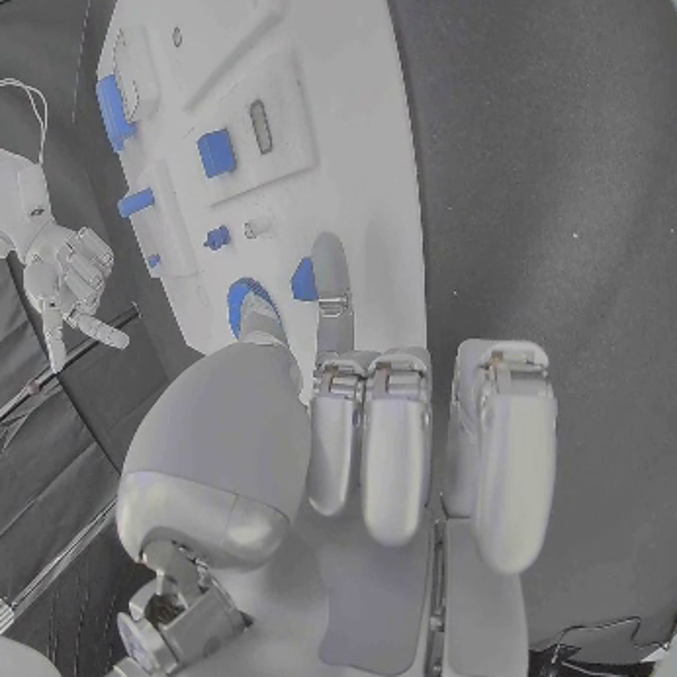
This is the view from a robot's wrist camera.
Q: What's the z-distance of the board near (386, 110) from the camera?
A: 3.8 inches
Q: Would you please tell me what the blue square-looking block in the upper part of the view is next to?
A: It is next to a narrow, rounded slot on a pale raised panel.
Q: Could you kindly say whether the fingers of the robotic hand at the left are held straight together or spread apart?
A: Its fingers are spread apart, with some of them pointing downward.
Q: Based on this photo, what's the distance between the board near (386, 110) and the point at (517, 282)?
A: 3.2 inches
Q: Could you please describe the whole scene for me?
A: A silvery-grey robotic hand is in the foreground, reaching over a pale surface fitted with raised panels and several blue pieces. Another robotic hand is visible at the left, and the surroundings are mostly dark grey.
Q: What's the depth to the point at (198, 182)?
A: 6.8 inches
